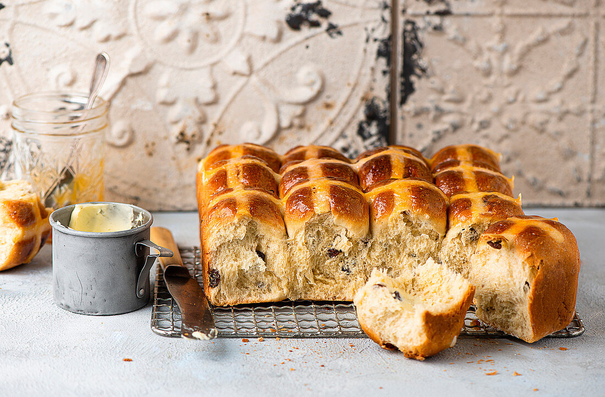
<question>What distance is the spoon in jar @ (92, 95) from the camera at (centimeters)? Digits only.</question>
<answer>78.9</answer>
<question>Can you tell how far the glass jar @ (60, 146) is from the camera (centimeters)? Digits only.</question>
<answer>78.0</answer>
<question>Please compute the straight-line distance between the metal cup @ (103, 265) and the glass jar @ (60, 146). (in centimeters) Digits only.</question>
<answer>19.3</answer>
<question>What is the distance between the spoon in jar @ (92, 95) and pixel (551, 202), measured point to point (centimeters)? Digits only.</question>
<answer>47.2</answer>
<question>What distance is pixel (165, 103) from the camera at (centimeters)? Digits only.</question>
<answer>84.6</answer>
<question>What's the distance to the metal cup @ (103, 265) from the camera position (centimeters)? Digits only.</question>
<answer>62.8</answer>
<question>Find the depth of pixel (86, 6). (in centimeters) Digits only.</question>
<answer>81.4</answer>
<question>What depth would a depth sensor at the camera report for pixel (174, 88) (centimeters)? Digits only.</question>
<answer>84.1</answer>
